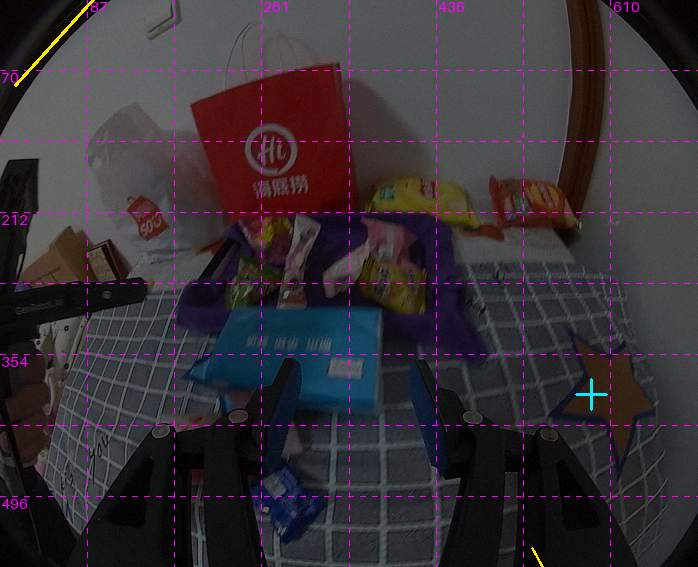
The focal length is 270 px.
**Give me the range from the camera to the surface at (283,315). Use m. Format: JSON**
{"estimate_m": 0.24}

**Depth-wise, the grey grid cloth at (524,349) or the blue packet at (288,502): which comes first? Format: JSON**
{"estimate": "blue packet"}

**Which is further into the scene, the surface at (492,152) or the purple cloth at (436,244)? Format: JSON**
{"estimate": "surface at (492,152)"}

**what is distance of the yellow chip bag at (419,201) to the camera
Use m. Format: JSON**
{"estimate_m": 0.41}

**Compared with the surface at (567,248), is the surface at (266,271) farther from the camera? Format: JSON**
{"estimate": false}

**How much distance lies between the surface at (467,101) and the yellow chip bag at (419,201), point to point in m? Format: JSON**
{"estimate_m": 0.22}

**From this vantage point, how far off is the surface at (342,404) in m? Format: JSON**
{"estimate_m": 0.20}

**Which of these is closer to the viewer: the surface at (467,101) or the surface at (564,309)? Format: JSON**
{"estimate": "surface at (564,309)"}

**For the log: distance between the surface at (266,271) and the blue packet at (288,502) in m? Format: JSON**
{"estimate_m": 0.25}

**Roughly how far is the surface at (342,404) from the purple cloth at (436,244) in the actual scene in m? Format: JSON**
{"estimate_m": 0.24}

